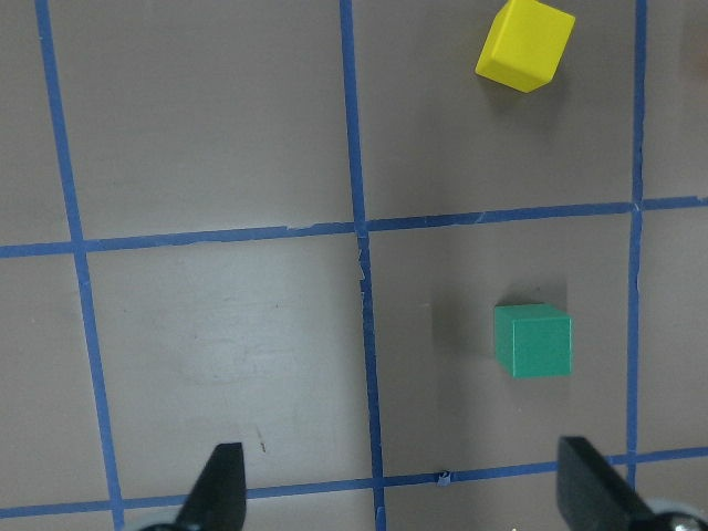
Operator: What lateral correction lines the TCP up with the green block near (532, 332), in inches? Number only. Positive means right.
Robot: 5.0
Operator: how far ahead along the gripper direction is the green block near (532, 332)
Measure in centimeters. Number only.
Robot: 24.8
